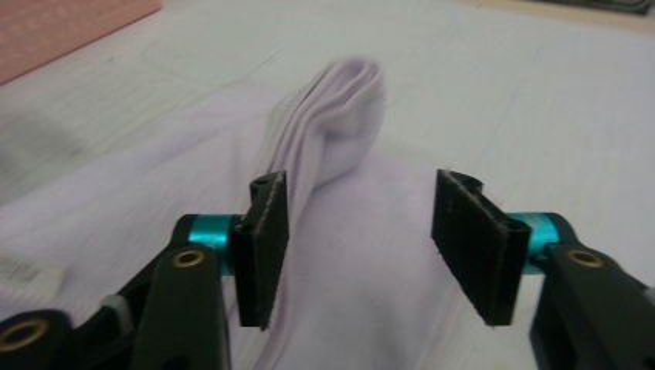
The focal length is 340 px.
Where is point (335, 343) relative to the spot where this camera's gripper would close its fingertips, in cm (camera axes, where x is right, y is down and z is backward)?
(-0.5, 6.3, -3.5)

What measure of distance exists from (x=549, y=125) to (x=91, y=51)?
43.3 cm

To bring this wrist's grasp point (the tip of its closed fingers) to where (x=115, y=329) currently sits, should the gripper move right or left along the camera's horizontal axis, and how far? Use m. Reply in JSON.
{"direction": "left", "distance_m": 0.048}

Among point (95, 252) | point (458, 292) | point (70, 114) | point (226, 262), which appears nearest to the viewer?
point (226, 262)

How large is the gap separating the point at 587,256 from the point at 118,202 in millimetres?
238

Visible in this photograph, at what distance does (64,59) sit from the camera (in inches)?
13.90

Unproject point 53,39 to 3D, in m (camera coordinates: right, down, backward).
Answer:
(-0.284, -0.151, -0.347)

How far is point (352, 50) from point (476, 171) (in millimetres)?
163

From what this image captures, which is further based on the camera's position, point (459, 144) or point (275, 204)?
point (459, 144)

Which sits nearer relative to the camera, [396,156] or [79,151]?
[396,156]

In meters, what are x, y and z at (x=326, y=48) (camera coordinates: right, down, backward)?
(0.000, -0.124, -0.304)

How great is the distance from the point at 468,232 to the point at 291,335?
0.103m

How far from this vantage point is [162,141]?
0.813 ft

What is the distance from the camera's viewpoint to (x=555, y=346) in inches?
2.54

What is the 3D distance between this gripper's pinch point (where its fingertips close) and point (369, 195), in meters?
0.084

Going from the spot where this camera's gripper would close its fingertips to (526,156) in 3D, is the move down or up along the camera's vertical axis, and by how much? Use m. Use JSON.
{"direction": "up", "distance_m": 0.023}

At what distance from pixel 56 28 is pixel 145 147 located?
8.76 inches

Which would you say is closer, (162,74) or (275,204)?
(275,204)

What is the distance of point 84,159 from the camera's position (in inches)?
9.68

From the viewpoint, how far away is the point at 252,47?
1.054ft

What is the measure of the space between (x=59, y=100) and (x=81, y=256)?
0.189 m

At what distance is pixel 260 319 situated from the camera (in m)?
0.076

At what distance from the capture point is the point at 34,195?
22.8 centimetres

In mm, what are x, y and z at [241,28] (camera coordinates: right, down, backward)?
(-89, -163, -349)

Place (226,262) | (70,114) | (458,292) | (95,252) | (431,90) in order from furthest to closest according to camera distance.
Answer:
(70,114) > (431,90) > (95,252) > (458,292) > (226,262)

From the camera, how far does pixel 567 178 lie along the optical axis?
0.187 meters

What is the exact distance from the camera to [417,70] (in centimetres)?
26.6
